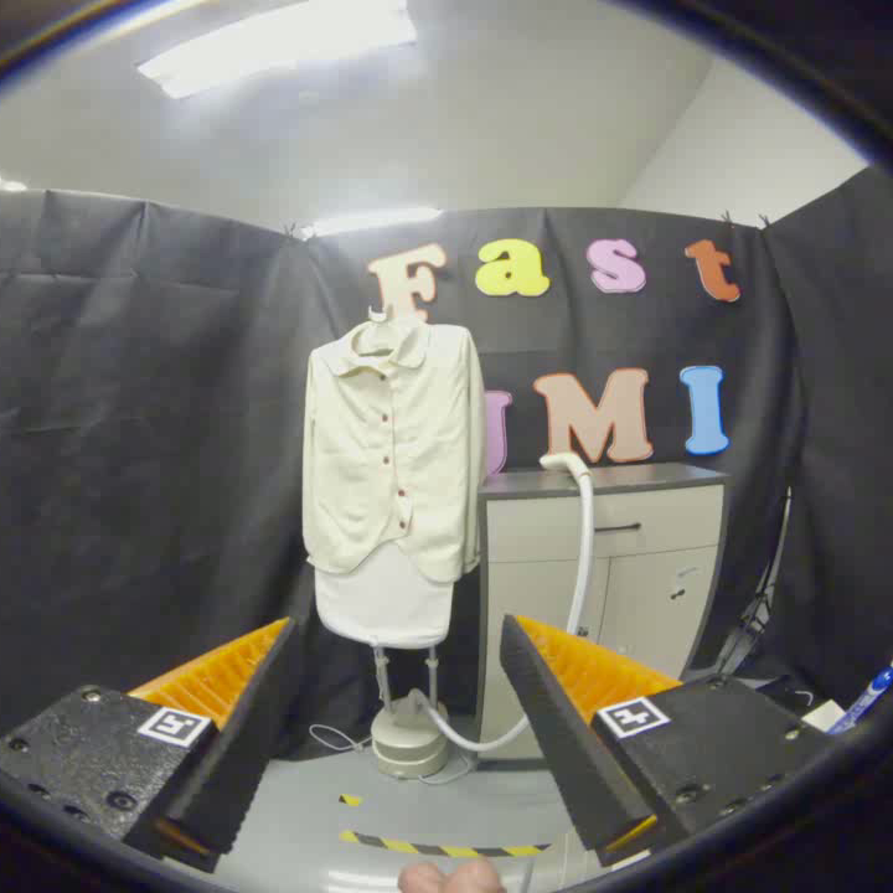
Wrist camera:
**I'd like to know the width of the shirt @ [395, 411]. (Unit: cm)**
I'd say 40.5 centimeters.

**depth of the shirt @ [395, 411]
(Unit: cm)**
Its depth is about 85.3 centimeters.

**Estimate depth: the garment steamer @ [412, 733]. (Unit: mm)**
About 974 millimeters.

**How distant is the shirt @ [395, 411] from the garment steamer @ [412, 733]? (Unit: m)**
Straight line: 1.076 meters.

